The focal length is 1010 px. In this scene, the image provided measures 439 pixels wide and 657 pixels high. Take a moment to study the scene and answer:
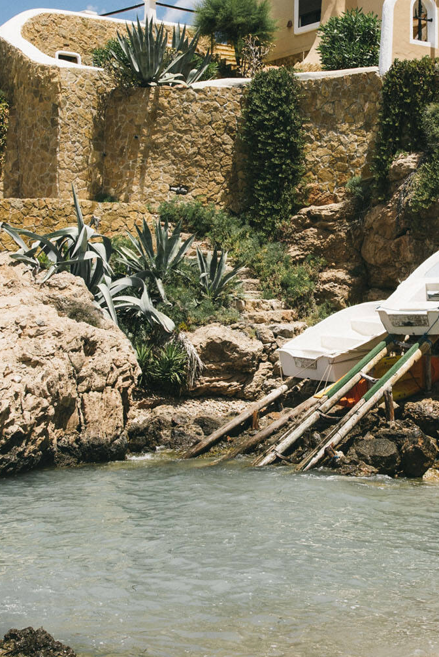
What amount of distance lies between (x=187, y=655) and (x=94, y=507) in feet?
16.3

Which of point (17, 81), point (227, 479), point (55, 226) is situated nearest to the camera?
point (227, 479)

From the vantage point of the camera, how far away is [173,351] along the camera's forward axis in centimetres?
1631

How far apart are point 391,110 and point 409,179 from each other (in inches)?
63.0

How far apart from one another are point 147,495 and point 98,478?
1320mm

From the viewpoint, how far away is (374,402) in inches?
558

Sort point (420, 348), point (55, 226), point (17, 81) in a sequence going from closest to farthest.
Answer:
point (420, 348)
point (55, 226)
point (17, 81)

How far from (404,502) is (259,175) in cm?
1188

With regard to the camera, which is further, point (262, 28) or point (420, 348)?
point (262, 28)

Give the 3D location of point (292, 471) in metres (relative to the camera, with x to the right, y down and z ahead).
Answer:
(0.96, 1.84, 13.25)

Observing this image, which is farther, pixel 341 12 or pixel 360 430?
pixel 341 12

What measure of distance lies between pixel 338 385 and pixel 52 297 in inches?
172

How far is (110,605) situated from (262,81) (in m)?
16.4

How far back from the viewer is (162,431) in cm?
1522

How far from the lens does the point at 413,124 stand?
18951 millimetres

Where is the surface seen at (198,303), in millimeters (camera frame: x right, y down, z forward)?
(-359, -450, 17791)

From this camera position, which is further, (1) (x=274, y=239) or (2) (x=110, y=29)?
(2) (x=110, y=29)

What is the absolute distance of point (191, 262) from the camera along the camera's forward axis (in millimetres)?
18368

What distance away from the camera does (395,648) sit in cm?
606

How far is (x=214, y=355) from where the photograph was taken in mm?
16594

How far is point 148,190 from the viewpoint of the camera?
22114 millimetres

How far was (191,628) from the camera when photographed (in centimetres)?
660

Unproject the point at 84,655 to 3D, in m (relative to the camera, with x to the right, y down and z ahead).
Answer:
(-0.76, 1.87, 6.09)
